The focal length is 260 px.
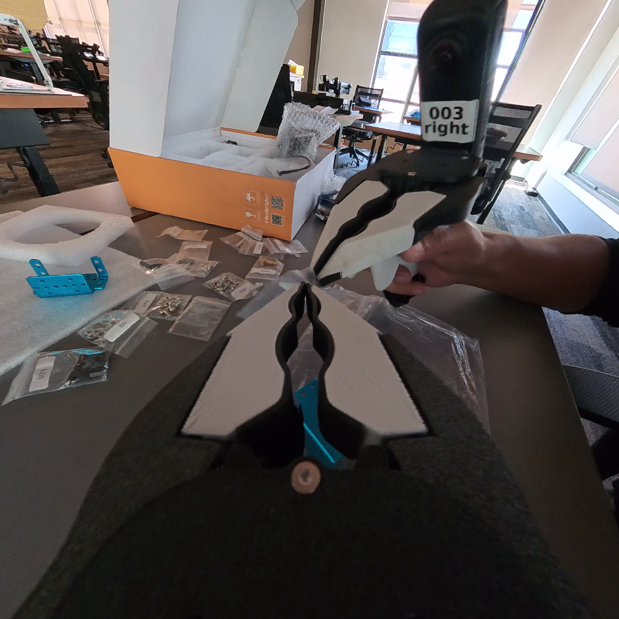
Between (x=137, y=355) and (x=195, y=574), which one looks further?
(x=137, y=355)

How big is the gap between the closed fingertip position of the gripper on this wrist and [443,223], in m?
0.093

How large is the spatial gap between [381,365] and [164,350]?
0.693ft

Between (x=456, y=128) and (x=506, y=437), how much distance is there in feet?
0.780

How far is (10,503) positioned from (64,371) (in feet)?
0.280

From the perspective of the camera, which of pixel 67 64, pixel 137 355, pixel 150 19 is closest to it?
pixel 137 355

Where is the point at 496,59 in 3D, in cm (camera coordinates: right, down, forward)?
(11.0, -14.8, 15.4)

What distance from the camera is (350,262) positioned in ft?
0.489

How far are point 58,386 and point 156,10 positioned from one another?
0.375 m

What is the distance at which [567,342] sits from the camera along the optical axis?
4.949ft

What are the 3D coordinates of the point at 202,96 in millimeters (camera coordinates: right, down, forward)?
(-205, -407, 497)

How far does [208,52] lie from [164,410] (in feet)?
2.007

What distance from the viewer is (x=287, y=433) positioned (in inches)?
7.13

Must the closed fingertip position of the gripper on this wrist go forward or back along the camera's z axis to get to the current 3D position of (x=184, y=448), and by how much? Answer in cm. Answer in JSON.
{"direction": "back", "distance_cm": 9.3}

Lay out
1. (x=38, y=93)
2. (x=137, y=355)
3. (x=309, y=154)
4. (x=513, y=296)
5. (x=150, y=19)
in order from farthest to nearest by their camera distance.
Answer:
(x=38, y=93), (x=309, y=154), (x=513, y=296), (x=150, y=19), (x=137, y=355)

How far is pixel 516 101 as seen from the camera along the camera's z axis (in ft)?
14.372

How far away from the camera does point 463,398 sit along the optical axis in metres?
0.226

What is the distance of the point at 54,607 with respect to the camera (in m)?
0.040

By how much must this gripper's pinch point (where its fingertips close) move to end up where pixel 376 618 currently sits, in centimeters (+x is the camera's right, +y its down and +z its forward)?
(0.9, 5.8, -11.6)

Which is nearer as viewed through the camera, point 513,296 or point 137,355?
point 137,355

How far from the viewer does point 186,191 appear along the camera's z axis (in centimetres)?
39.2

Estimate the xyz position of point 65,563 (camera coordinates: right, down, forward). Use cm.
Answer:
(-4.1, 4.3, 4.4)

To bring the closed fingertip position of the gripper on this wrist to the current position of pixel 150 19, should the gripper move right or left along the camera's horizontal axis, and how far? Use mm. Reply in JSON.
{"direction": "left", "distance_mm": 169}

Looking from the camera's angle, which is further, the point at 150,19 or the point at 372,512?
the point at 150,19

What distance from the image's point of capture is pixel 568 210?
9.778ft

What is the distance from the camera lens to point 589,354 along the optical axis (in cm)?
144.9

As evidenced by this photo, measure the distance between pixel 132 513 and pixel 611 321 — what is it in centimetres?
48.6
